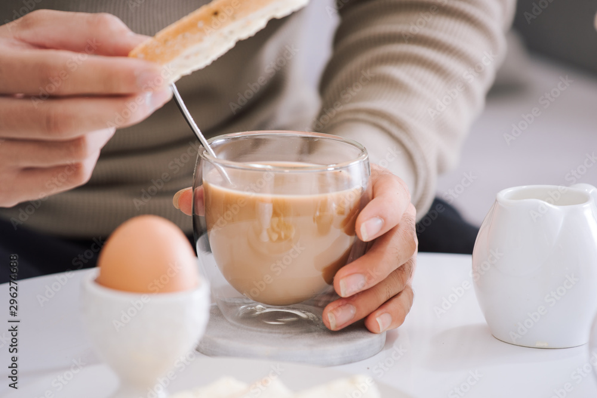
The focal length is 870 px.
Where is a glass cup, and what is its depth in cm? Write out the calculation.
Pixel: (279, 222)
Edge pixels: (254, 326), (298, 133)
Span in pixels = √((298 - 254)² + (326 - 133)²) = 198 px
True span ≈ 11.1 cm
Depth = focal length · true span / span in pixels = 870 · 11.1 / 198 = 48.8 cm
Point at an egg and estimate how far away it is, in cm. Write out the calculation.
Pixel: (147, 258)
Edge pixels: (99, 256), (196, 261)
Span in pixels = √((196 - 99)² + (261 - 256)²) = 97 px
True span ≈ 3.8 cm
Depth = focal length · true span / span in pixels = 870 · 3.8 / 97 = 34.1 cm
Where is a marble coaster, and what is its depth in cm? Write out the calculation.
Pixel: (290, 343)
Edge pixels: (202, 339), (381, 348)
Span in pixels = √((381 - 202)² + (348 - 339)²) = 179 px
True span ≈ 9.8 cm
Depth = focal length · true span / span in pixels = 870 · 9.8 / 179 = 47.6 cm
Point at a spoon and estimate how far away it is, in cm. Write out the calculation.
Pixel: (196, 128)
Edge pixels: (170, 85), (231, 184)
Span in pixels = √((231 - 170)² + (184 - 85)²) = 116 px
True span ≈ 6.2 cm
Depth = focal length · true span / span in pixels = 870 · 6.2 / 116 = 46.5 cm
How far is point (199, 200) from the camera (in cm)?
50.4
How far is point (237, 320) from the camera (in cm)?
49.5
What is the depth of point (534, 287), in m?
0.476
